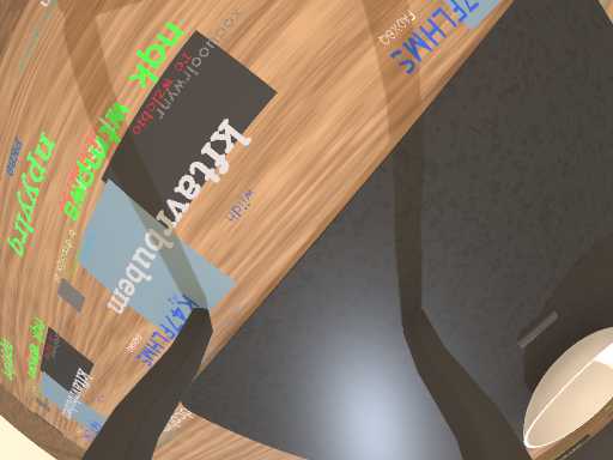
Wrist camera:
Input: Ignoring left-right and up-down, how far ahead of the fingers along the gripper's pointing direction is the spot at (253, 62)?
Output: about 0.007 m
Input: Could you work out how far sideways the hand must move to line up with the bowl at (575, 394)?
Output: right: 0.263 m
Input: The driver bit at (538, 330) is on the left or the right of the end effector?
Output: right
